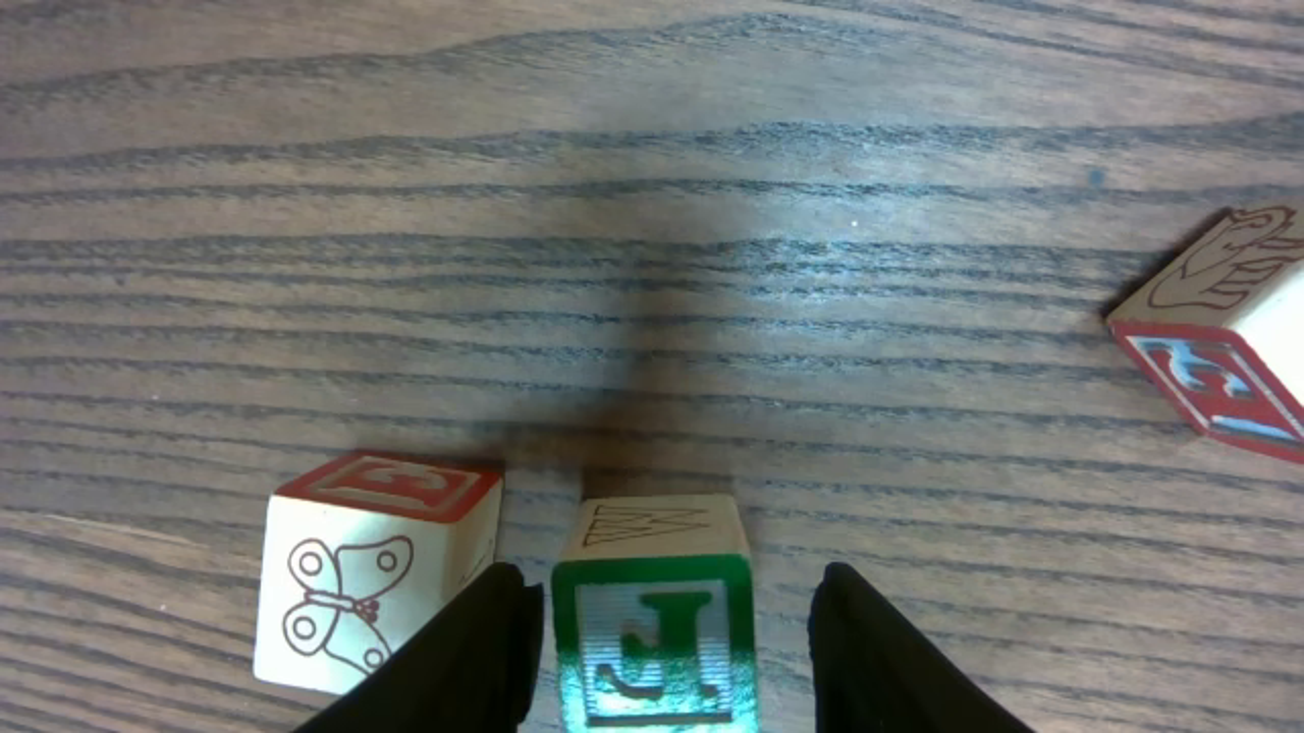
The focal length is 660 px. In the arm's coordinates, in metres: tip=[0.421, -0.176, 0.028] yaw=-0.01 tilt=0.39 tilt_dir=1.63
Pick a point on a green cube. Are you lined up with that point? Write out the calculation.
Green cube: at (655, 622)
Going straight down, the gripper lands at: (647, 594)
Error right in the picture ~ 0.001 m
Error up in the picture ~ -0.004 m
Picture right, in the arm's axes = (cos(yaw), sin(yaw)) = (cos(-0.01), sin(-0.01)) = (1.000, -0.010)
Picture up, in the arm's axes = (-sin(yaw), cos(yaw)) = (0.010, 1.000)
Move = error right * picture right + error up * picture up = 0.001 * (1.000, -0.010) + (-0.004) * (0.010, 1.000) = (0.001, -0.004) m
Goal = tip + move = (0.421, -0.176) + (0.001, -0.004) = (0.422, -0.180) m
Length of the move = sqrt(0.001**2 + (-0.004)**2) = 0.004 m
Lined up (within 0.02 m)? 0.004 < 0.02, so yes
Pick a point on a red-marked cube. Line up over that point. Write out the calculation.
Red-marked cube: at (1207, 326)
Going straight down, the gripper lands at: (647, 594)
Error right in the picture ~ 0.082 m
Error up in the picture ~ 0.041 m
Picture right, in the arm's axes = (cos(yaw), sin(yaw)) = (cos(-0.01), sin(-0.01)) = (1.000, -0.010)
Picture up, in the arm's axes = (-sin(yaw), cos(yaw)) = (0.010, 1.000)
Move = error right * picture right + error up * picture up = 0.082 * (1.000, -0.010) + 0.041 * (0.010, 1.000) = (0.082, 0.040) m
Goal = tip + move = (0.421, -0.176) + (0.082, 0.040) = (0.503, -0.136) m
Length of the move = sqrt(0.082**2 + 0.040**2) = 0.091 m
Lined up to begin with (within 0.02 m)? 0.091 >= 0.02, so no
